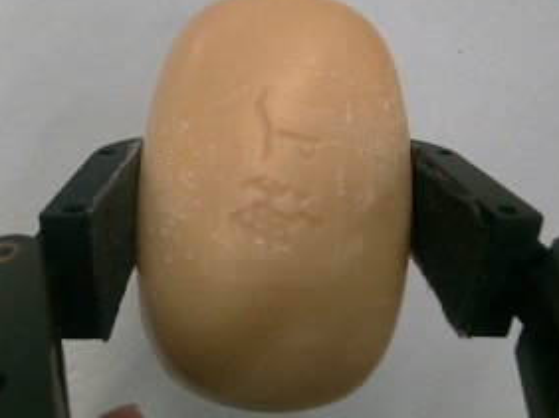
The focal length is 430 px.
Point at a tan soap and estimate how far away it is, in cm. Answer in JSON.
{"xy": [274, 179], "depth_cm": 8.0}
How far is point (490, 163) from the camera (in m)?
0.17
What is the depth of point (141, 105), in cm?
16.5
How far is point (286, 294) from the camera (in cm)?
7.9
